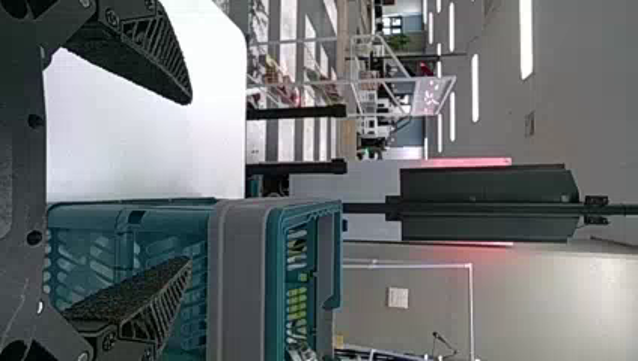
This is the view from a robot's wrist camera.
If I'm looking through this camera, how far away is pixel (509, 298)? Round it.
2.0 m
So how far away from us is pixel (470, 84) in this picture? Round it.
5.8 m
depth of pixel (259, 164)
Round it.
1.9 m
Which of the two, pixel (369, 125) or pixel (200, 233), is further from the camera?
pixel (369, 125)
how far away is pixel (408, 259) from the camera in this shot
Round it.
2.1 m
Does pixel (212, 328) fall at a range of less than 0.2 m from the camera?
nope
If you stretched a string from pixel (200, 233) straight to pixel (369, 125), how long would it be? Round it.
5.4 m
